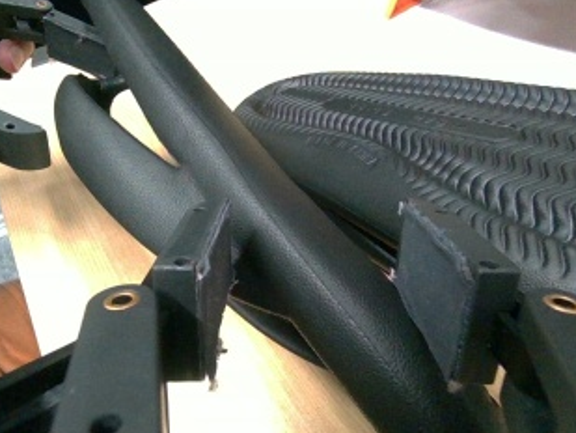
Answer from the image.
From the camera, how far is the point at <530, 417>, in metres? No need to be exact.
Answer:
about 0.06 m
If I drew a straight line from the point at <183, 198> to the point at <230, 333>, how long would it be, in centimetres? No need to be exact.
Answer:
about 8 cm
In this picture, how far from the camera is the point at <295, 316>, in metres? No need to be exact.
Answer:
about 0.10 m
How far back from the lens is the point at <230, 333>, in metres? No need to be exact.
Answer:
about 0.19 m
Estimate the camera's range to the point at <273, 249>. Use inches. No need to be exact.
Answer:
about 4 in
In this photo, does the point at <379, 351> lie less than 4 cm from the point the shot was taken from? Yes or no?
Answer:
no
